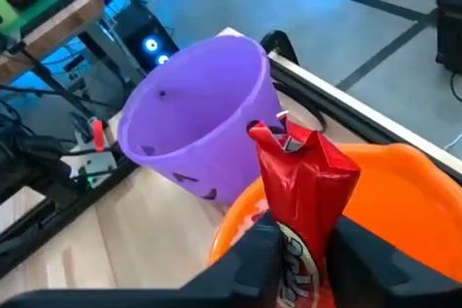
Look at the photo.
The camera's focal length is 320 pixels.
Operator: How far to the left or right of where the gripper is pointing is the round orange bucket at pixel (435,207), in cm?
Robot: Roughly 8.4 cm right.
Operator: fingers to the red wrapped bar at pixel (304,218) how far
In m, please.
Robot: The fingertips are 0.025 m from the red wrapped bar at pixel (304,218).
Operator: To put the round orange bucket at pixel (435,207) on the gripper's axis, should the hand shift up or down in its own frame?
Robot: To aim directly at the round orange bucket at pixel (435,207), the end effector must shift, in its own frame, down.
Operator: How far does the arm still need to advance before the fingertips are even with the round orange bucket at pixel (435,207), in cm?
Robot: 7.6 cm.
